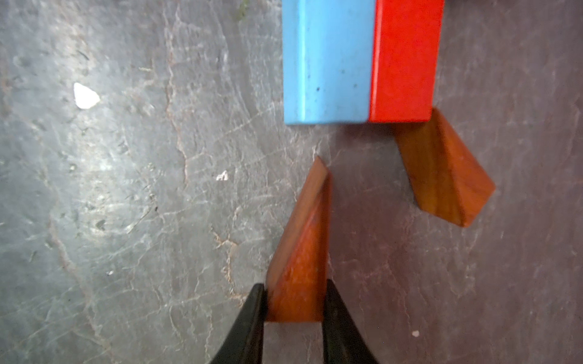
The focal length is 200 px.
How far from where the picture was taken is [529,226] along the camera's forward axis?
0.166 meters

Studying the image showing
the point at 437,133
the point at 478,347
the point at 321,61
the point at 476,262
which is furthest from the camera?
the point at 478,347

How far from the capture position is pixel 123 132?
8.6 centimetres

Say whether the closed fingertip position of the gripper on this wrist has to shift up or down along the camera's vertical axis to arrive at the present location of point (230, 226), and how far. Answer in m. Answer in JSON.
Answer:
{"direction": "up", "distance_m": 0.027}

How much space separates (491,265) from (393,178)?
0.125m

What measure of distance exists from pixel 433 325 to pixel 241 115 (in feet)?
0.666

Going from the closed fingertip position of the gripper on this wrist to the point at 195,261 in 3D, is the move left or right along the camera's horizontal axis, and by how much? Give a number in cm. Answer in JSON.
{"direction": "left", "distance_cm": 4.8}

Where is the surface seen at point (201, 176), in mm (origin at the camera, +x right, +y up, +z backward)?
(-41, 0, -97)

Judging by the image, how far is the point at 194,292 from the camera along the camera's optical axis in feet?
0.352

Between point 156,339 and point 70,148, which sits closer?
point 70,148

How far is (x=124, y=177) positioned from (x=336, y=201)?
104mm

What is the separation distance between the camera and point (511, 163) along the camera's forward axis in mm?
146

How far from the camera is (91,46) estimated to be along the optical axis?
78 millimetres

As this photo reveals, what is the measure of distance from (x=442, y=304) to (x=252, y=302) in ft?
0.532

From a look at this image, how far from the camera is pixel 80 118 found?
0.267 feet

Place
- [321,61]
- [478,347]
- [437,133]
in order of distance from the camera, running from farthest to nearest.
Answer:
[478,347], [437,133], [321,61]

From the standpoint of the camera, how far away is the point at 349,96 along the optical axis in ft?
0.252

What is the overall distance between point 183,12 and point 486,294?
0.891 ft

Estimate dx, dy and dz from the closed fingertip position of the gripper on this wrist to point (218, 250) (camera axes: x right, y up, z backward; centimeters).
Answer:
(-3.7, 1.5, -1.1)

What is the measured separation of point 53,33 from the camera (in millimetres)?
74

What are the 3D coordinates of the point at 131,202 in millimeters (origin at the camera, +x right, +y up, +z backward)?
(-71, -10, -92)

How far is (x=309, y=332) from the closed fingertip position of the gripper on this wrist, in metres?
0.058

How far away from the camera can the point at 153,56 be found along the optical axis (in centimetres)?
8.3

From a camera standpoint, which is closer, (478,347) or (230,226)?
(230,226)

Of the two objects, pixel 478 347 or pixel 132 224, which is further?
pixel 478 347

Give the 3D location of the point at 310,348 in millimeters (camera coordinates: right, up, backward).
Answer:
(15, -105, -135)

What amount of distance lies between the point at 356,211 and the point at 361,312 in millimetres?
70
